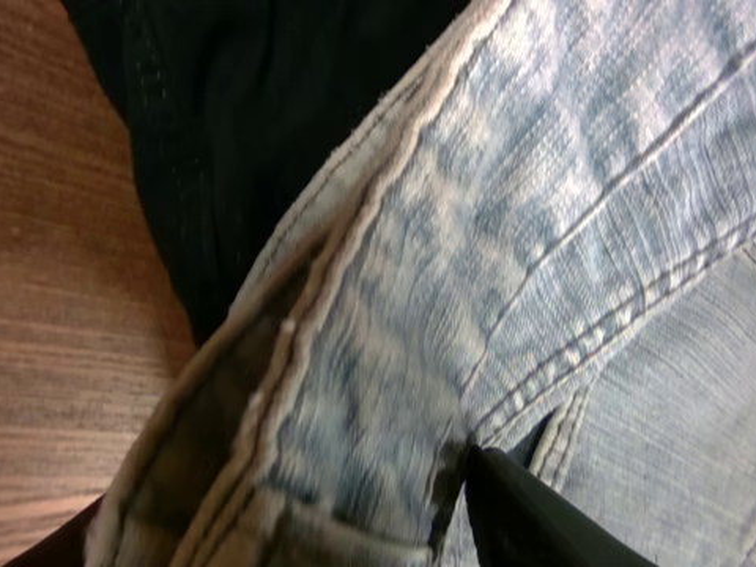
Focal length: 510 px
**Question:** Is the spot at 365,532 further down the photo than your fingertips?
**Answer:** Yes.

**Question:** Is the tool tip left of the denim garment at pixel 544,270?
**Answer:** yes

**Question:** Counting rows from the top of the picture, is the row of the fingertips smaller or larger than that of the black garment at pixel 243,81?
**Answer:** The row number is larger for the fingertips.

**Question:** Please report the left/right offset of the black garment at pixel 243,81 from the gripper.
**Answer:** 1 inch to the left.

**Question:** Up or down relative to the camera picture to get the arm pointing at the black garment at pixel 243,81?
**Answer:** Up, in the camera frame.

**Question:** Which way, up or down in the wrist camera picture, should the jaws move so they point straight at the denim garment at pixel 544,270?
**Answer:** It has to go up to point at the denim garment at pixel 544,270.

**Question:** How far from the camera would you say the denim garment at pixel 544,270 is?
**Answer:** Its depth is about 5 inches.

